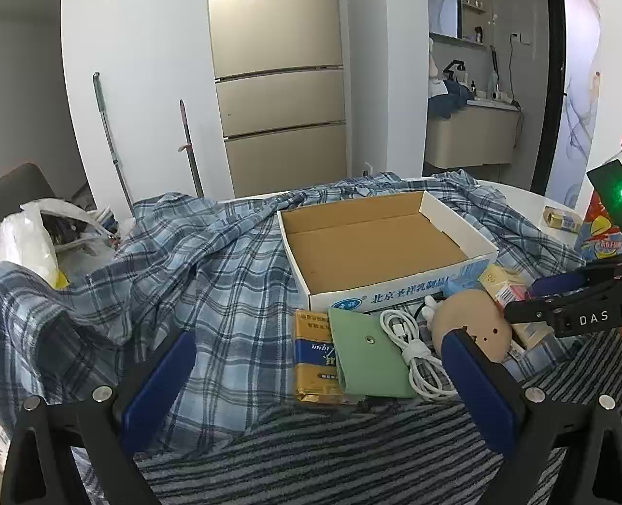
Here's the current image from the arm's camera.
Q1. From where the camera stands, is the surface at (174, 350) or the surface at (529, 356) closer?
A1. The surface at (174, 350)

Q2. Guess how far the surface at (203, 42) is from the lens.
A2. 121 centimetres

Q3. What depth does the camera see the surface at (566, 268) at?
A3. 28 centimetres

Q4. Tell me how far into the scene the surface at (335, 375) sits, measured from the camera.
A4. 22 centimetres

Q5. The surface at (187, 280) — depth?
A5. 35 centimetres

